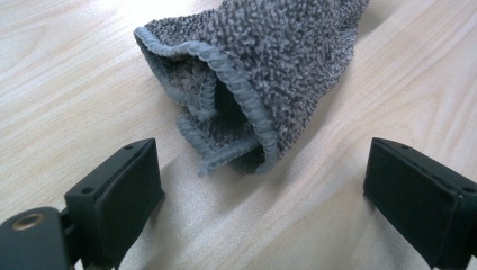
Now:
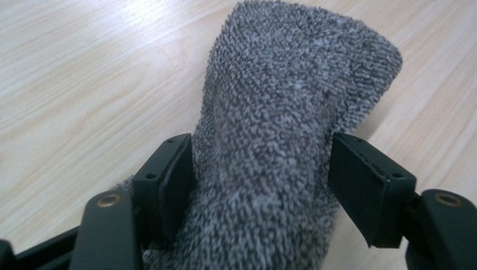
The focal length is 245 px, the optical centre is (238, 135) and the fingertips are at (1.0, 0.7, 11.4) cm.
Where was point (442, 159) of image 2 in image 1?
[444, 42]
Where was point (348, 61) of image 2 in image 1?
out of view
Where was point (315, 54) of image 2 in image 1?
out of view
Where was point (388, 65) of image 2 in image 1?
out of view
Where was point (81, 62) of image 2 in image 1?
out of view
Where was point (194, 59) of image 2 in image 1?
out of view
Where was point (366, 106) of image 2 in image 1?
out of view
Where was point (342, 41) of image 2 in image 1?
out of view
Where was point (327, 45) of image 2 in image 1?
out of view
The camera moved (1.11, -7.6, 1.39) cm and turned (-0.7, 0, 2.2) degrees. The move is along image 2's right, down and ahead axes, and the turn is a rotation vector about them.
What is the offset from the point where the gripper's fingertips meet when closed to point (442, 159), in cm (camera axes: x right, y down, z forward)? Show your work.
In image 1: (444, 42)
Lens distortion: small
With the camera's turn undone = (444, 42) rotated by (0.7, 0, -2.2) degrees = (441, 31)
Disparity in y = 31 - 159 = -128 px
Pixels from centre = 31 - 135 = -104 px
Depth = (focal length * move down - pixels from centre * move ahead) / disparity = (245 * (-7.6) - (-104) * 1.39) / (-128) = (-1862 - (-144.56)) / (-128) = -1717.44 / (-128) = 13.4 cm
Right of the camera = (x - centre x) * depth / focal length = (442 - 238) * 13.4 / 245 = 11.2 cm
Down from the camera = (y - centre y) * depth / focal length = (159 - 135) * 13.4 / 245 = 1.3 cm
Offset = (right, down, depth) - fingertips = (11.2, 1.3, 13.4) - (1.0, 0.7, 11.4) = (10.2, 0.6, 2.0) cm
Between the fingers? no
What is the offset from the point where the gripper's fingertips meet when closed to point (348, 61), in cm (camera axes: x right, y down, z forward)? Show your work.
In image 1: out of view, so can't triangulate
Depth: about 10.6 cm
Right of the camera = (x - centre x) * depth / focal length = (348 - 238) * 10.6 / 245 = 4.8 cm
Down from the camera = (y - centre y) * depth / focal length = (61 - 135) * 10.6 / 245 = -3.2 cm
Offset = (right, down, depth) - fingertips = (4.8, -3.2, 10.6) - (1.0, 0.7, 11.4) = (3.8, -3.9, -0.8) cm
Between the fingers? no
